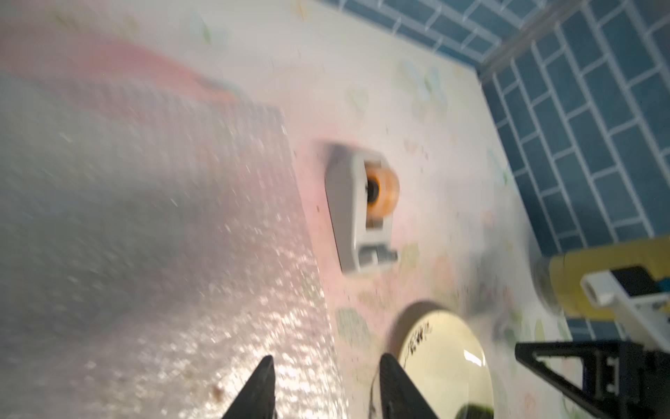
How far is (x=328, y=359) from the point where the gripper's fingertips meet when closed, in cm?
13.7

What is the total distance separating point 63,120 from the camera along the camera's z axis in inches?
6.63

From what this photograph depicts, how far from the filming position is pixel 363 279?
0.829 ft

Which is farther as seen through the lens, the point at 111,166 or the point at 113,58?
the point at 113,58

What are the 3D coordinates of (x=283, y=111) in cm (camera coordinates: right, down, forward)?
(-5.2, -10.9, 26.0)

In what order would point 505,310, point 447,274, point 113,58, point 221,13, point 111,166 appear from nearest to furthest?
point 111,166 < point 113,58 < point 221,13 < point 447,274 < point 505,310

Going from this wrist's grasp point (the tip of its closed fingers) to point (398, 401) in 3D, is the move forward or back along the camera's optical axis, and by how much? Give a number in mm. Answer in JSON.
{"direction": "back", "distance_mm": 26}

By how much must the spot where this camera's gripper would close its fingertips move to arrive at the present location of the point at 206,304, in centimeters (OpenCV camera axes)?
(-9.5, 1.2, 8.4)

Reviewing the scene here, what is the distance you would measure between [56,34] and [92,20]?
0.029m

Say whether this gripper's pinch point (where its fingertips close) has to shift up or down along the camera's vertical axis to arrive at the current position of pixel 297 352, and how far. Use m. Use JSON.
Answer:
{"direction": "down", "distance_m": 0.059}

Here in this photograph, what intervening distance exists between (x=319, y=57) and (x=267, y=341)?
1.050ft

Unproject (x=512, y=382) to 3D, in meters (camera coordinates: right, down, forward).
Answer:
(0.257, 0.217, 0.328)

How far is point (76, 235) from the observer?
0.156 metres

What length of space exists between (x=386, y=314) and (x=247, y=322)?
5.74 inches

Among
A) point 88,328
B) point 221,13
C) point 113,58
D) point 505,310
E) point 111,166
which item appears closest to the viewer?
point 88,328

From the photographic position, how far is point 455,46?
0.513 metres

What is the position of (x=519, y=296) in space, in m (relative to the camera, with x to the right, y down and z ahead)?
(0.316, 0.124, 0.389)

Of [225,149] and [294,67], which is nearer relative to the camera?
[225,149]

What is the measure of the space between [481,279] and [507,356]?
0.106m

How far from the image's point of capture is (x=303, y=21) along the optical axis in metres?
0.315

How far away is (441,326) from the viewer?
0.285 m

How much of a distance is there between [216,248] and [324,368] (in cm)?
13.6

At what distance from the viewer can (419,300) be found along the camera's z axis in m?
0.283

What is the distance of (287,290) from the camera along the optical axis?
21.1 centimetres

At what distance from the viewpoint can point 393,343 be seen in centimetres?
25.0

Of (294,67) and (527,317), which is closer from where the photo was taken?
(294,67)

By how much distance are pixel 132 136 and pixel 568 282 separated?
0.616m
